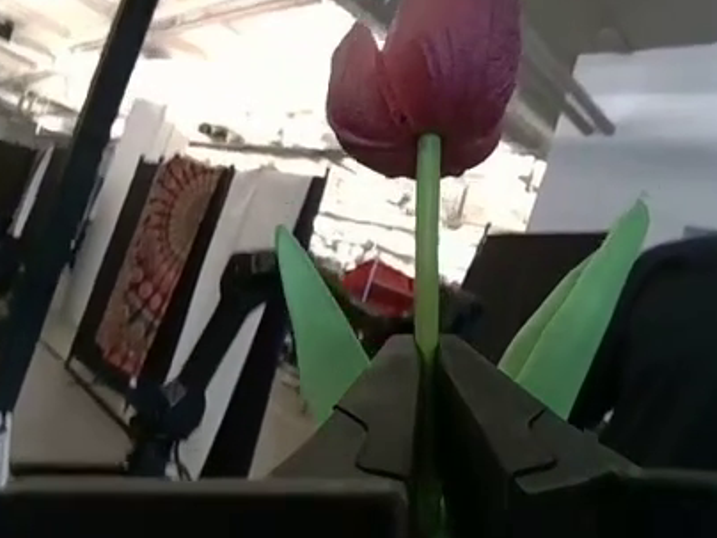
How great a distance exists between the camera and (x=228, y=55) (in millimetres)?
4267

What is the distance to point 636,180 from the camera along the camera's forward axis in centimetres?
299.1

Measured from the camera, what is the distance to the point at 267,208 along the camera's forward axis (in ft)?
9.993

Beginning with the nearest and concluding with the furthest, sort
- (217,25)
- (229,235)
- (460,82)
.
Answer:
(460,82), (229,235), (217,25)

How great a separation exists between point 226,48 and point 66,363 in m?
2.643

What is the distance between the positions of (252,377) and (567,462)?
9.065 ft

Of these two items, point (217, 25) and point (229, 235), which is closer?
point (229, 235)

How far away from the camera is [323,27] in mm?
3581

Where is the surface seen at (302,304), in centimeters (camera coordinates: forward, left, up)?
(12.0, 1.2, -0.7)

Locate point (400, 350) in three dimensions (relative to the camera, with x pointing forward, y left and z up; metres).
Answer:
(0.095, -0.007, -0.013)

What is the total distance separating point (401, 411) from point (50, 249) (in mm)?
797

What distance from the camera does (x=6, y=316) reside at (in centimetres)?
74.0

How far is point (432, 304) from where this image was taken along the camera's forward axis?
10.2cm

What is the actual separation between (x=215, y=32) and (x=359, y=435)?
435.4 centimetres

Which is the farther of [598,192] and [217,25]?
[217,25]

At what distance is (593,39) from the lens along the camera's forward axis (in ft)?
10.859

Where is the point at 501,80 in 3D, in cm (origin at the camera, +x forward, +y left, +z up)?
(9.8, -2.5, 3.3)

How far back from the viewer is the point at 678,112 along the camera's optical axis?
294.5 cm

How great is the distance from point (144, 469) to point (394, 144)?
3.116 feet

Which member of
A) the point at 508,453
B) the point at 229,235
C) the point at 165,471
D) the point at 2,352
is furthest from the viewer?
the point at 229,235

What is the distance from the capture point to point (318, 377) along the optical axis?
0.109 metres

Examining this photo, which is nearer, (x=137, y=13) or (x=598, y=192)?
(x=137, y=13)

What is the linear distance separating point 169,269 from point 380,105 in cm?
365.4
